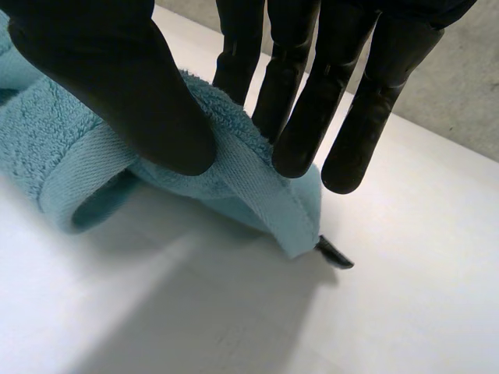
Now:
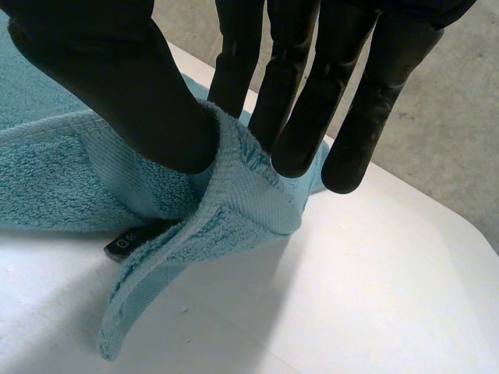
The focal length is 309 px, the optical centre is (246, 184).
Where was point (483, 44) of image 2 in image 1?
out of view
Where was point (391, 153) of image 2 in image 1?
[480, 130]
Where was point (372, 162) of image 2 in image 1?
[455, 142]
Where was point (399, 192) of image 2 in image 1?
[496, 178]
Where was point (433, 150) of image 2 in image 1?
out of view
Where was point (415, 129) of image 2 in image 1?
out of view
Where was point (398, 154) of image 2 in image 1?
[488, 131]
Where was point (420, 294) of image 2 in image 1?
out of view
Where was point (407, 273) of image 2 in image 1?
out of view
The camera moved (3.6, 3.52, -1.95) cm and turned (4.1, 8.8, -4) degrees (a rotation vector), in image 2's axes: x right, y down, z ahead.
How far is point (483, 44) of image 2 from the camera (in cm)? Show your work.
Same point in image 1: out of view, so can't triangulate
Depth ≈ 50.8 cm
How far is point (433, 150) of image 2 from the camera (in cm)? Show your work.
Same point in image 1: out of view, so can't triangulate
Depth ≈ 59.0 cm
